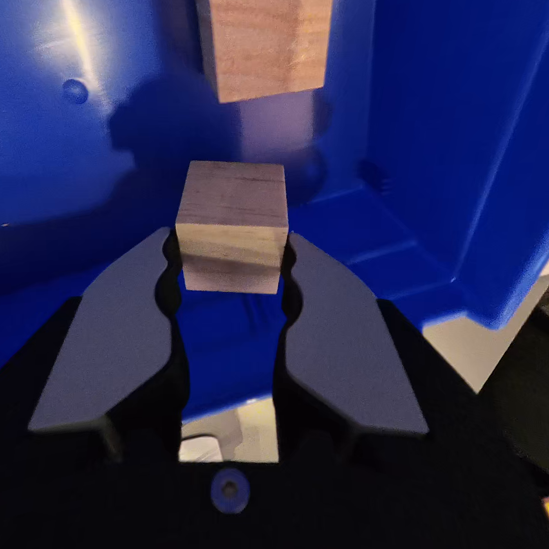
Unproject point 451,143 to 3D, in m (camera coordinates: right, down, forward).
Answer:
(0.066, -0.051, 0.134)

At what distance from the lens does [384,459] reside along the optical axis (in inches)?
2.40

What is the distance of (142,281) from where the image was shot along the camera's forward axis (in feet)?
0.303

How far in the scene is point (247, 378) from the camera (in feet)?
0.469

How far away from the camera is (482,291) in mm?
148

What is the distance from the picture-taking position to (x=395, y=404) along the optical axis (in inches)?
2.77

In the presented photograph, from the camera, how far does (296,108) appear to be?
0.531 feet

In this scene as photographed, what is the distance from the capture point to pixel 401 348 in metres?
0.083

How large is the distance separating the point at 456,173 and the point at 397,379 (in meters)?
0.099

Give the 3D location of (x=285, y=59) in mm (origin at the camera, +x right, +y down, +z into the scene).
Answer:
(3, -73, 109)

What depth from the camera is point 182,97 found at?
0.460 ft

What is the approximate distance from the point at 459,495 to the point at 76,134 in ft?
0.565

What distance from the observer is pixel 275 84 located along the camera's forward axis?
114mm

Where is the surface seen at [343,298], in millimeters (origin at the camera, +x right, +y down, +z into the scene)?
(18, 6, 96)

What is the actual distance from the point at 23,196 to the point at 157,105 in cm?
8.1

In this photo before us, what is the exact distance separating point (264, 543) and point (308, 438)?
0.062ft

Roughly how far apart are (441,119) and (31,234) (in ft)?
0.655
